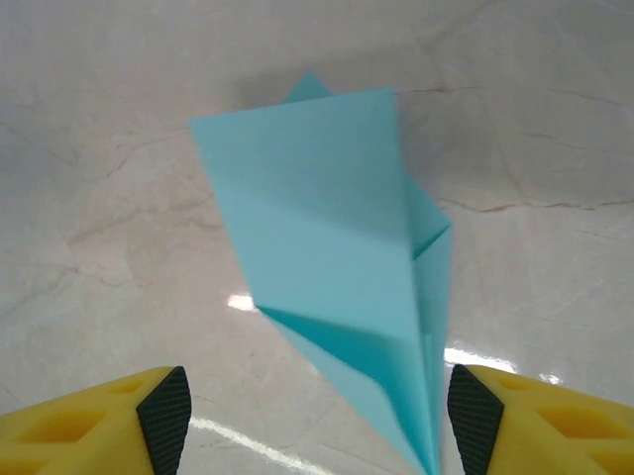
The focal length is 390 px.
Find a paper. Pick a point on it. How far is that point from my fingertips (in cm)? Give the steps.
Where the fingertips would meet: pixel (318, 385), depth ≈ 9.3 cm
Paper: pixel (342, 244), depth ≈ 16.0 cm
Ahead = object depth - fingertip depth = 16.0 - 9.3 = 6.7 cm
Right of the fingertips ≈ 1.1 cm
Down from the fingertips ≈ -3.3 cm
Straight-line distance = √(ahead² + right² + down²) = √(6.7² + 1.1² + (-3.3)²) = 7.5 cm
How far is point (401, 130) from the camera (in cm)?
16.6
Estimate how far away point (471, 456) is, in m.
0.081
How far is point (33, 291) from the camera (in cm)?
26.7
